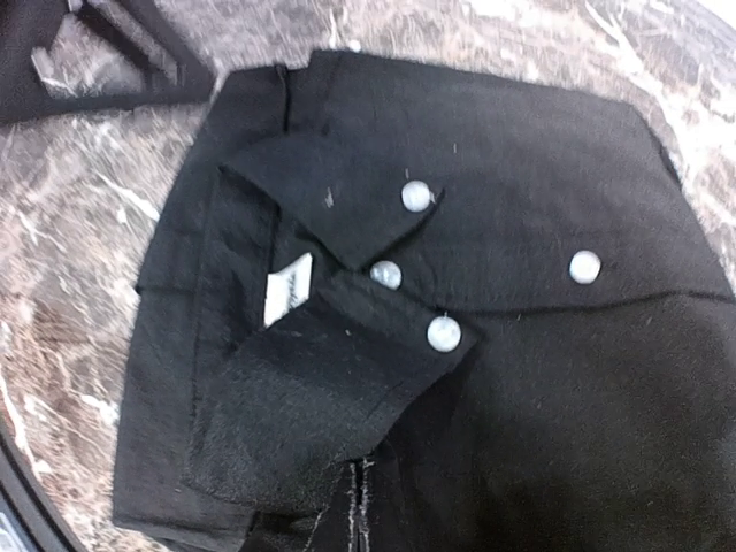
The surface at [397, 169] is how far from the camera? Measure in centimeters. 16.7
Report the depth difference of the surface at [527, 46] with respect to the surface at [528, 313]. Measure in centimeters. 9.0
Is the surface at [377, 504] more in the foreground than the surface at [148, 98]? (yes/no) Yes.
